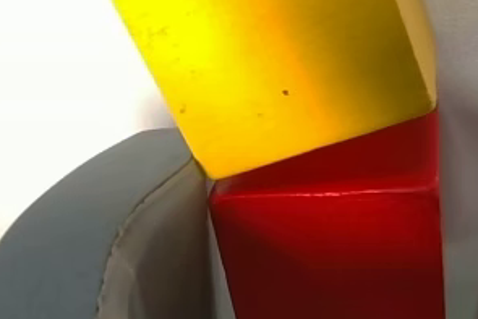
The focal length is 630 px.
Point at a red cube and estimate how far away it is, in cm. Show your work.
Location: (339, 272)
Edge pixels: (218, 244), (440, 237)
Size in the image = √((440 − 218)² + (244 − 237)²) = 222 px
Physical size ≈ 3.9 cm
Distance from the camera = focal length × physical size ÷ size in the image = 630 × 3.9 ÷ 222 = 11.1 cm
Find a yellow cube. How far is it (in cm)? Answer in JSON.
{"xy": [287, 29], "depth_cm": 9.6}
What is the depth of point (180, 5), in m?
0.099
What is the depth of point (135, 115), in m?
0.157
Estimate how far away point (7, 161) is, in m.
0.177
